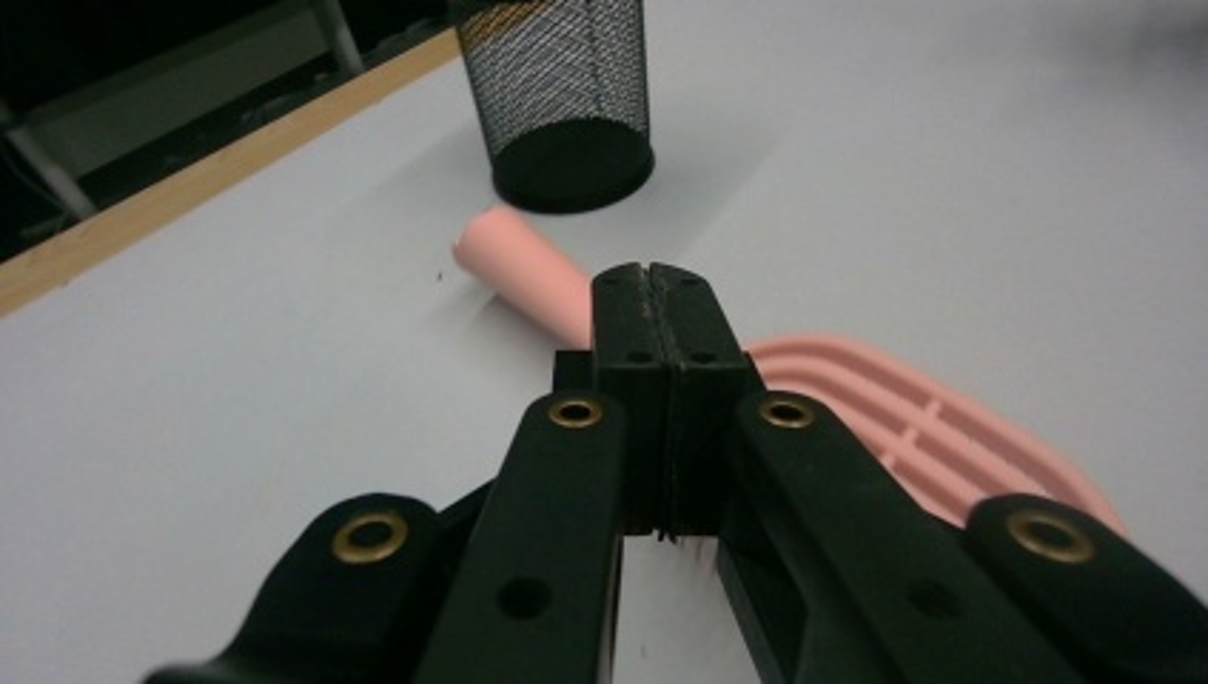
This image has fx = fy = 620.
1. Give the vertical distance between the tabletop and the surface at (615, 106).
4.2 cm
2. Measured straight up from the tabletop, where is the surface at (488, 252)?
3.2 cm
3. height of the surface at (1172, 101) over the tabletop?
0.0 cm
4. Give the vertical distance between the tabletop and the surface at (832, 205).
0.0 cm
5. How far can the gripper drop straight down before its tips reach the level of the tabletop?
8.3 cm
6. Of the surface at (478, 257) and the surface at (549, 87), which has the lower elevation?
the surface at (478, 257)
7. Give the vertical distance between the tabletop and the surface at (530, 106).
5.0 cm
